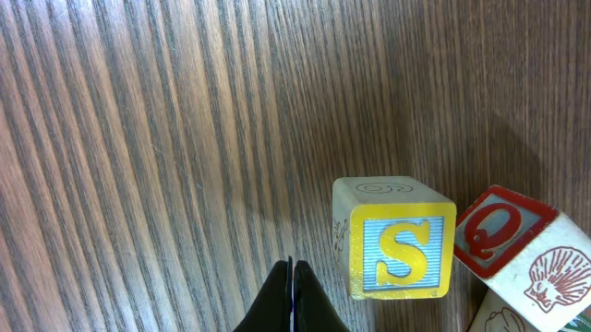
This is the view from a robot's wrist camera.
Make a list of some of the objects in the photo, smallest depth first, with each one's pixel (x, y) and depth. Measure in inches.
1. yellow letter block: [392, 237]; 3.2 in
2. red letter block: [527, 251]; 3.3 in

